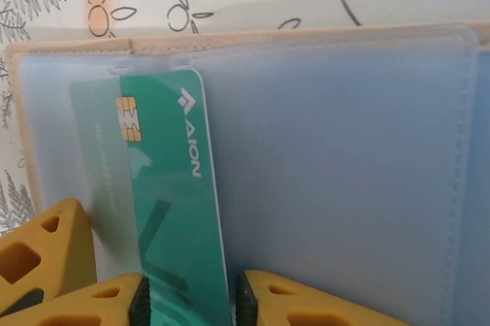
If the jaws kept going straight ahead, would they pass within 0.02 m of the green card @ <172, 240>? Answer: yes
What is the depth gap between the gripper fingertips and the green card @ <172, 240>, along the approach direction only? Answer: Around 0.013 m to go.
